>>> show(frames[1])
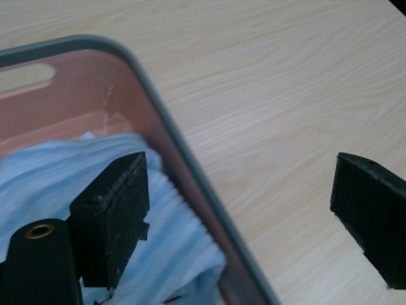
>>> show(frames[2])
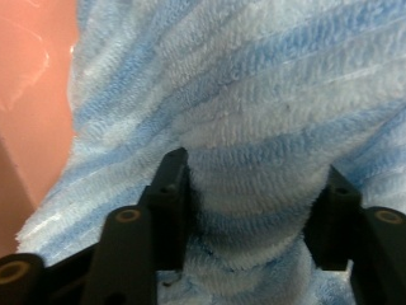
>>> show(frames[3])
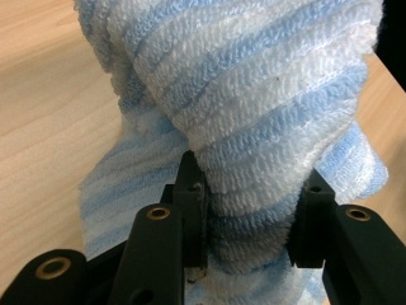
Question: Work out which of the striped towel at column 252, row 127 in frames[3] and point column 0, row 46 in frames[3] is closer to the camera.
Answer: the striped towel at column 252, row 127 in frames[3]

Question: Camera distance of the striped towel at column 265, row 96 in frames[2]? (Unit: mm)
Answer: 74 millimetres

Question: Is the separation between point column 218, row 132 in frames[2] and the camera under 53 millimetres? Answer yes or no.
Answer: no

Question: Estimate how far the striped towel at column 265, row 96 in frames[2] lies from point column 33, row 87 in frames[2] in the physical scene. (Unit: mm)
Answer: 111 millimetres

